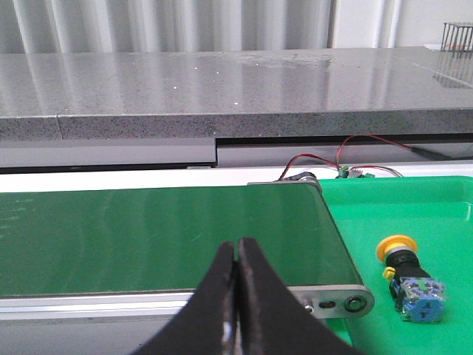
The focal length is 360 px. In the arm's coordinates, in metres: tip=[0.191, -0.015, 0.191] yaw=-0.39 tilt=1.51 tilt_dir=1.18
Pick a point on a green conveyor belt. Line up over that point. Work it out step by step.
Green conveyor belt: at (162, 237)
Spot straight below the gripper: below the image
Offset right in the image ~ -0.067 m
Offset up in the image ~ 0.169 m
Image right, in the arm's axes = (cos(yaw), sin(yaw)) = (cos(-0.39), sin(-0.39)) = (0.925, -0.380)
Image up, in the arm's axes = (-sin(yaw), cos(yaw)) = (0.380, 0.925)
Move = offset right * image right + offset up * image up = -0.067 * (0.925, -0.380) + 0.169 * (0.380, 0.925) = (0.002, 0.182) m
Goal = tip + move = (0.191, -0.015) + (0.002, 0.182) = (0.193, 0.167) m
Distance to move = sqrt(0.002**2 + 0.182**2) = 0.182 m
Lined up before moving (within 0.02 m)? 0.182 >= 0.02, so no
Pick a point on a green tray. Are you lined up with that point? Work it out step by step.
Green tray: at (444, 214)
Spot straight below the gripper: below the image
Offset right in the image ~ 0.251 m
Offset up in the image ~ 0.300 m
Image right, in the arm's axes = (cos(yaw), sin(yaw)) = (cos(-0.39), sin(-0.39)) = (0.925, -0.380)
Image up, in the arm's axes = (-sin(yaw), cos(yaw)) = (0.380, 0.925)
Move = offset right * image right + offset up * image up = 0.251 * (0.925, -0.380) + 0.300 * (0.380, 0.925) = (0.346, 0.182) m
Goal = tip + move = (0.191, -0.015) + (0.346, 0.182) = (0.537, 0.167) m
Distance to move = sqrt(0.346**2 + 0.182**2) = 0.391 m
Lined up (within 0.02 m)? 0.391 >= 0.02, so no
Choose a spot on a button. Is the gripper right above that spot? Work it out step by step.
Button: at (411, 277)
Spot straight below the gripper: below the image
Offset right in the image ~ 0.145 m
Offset up in the image ~ 0.159 m
Image right, in the arm's axes = (cos(yaw), sin(yaw)) = (cos(-0.39), sin(-0.39)) = (0.925, -0.380)
Image up, in the arm's axes = (-sin(yaw), cos(yaw)) = (0.380, 0.925)
Move = offset right * image right + offset up * image up = 0.145 * (0.925, -0.380) + 0.159 * (0.380, 0.925) = (0.195, 0.092) m
Goal = tip + move = (0.191, -0.015) + (0.195, 0.092) = (0.386, 0.077) m
Distance to move = sqrt(0.195**2 + 0.092**2) = 0.216 m
Lined up (within 0.02 m)? 0.216 >= 0.02, so no
